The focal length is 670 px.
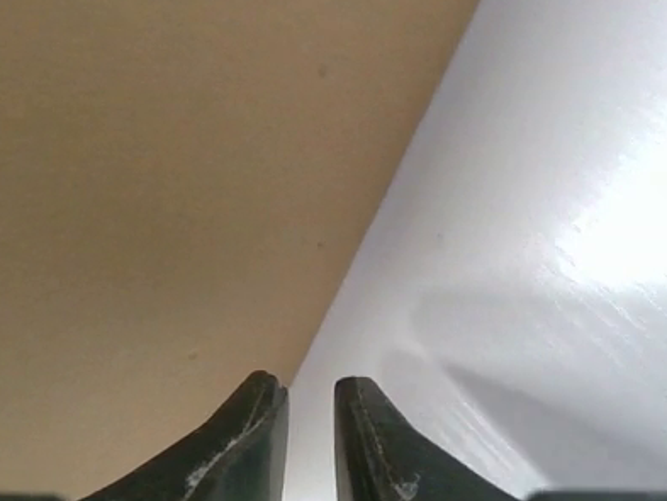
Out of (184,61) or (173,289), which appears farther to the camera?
(173,289)

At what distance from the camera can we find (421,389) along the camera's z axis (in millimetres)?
171

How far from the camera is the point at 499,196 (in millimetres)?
149

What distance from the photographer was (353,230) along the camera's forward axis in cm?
17.2

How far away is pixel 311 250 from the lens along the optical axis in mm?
164

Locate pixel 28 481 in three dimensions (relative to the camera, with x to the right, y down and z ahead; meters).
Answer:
(-0.070, 0.053, 0.147)

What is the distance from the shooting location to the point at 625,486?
0.136 metres

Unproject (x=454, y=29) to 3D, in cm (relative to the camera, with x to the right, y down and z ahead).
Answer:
(2.6, -4.7, 14.7)

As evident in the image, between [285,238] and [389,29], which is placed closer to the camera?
[389,29]

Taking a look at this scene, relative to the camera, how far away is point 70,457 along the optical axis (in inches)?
5.92

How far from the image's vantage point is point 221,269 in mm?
146

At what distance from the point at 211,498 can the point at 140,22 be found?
7.1cm

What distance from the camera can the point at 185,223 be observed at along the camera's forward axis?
0.131 m

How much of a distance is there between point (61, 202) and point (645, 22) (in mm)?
108

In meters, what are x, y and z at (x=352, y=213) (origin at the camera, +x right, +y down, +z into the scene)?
(0.004, -0.009, 0.166)

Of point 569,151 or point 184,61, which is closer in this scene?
point 184,61

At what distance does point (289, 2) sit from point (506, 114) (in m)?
0.055

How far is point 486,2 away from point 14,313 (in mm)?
114

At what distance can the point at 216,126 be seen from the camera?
0.398 ft

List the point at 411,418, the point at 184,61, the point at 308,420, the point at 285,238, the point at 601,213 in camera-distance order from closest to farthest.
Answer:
the point at 184,61 < the point at 601,213 < the point at 285,238 < the point at 411,418 < the point at 308,420

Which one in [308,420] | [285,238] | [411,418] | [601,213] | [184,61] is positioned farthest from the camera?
[308,420]

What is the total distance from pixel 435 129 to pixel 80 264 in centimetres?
8.5
